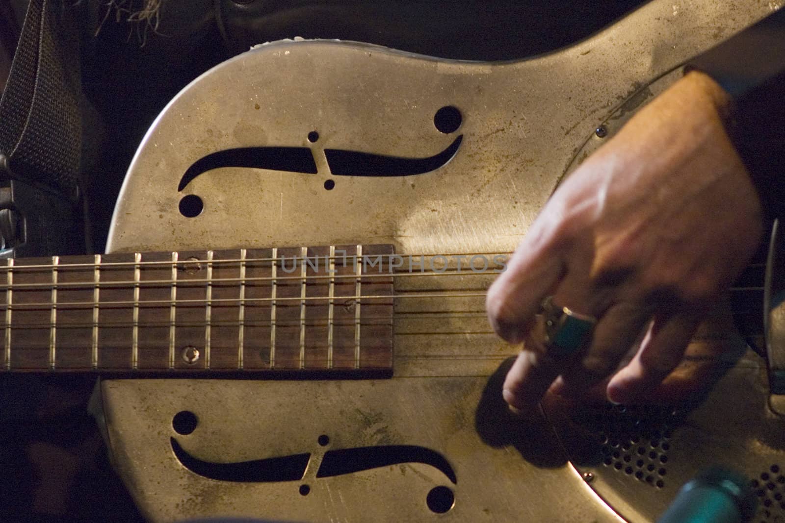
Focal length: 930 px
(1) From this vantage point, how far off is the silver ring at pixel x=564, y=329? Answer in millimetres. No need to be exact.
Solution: 353 mm
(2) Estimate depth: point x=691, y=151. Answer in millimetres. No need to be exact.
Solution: 354 mm
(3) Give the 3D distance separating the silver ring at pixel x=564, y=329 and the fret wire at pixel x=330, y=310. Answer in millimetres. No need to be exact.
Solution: 133 mm
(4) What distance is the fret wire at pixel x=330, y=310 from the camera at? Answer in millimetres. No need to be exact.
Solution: 446 mm
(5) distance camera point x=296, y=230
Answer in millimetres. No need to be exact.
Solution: 460 mm
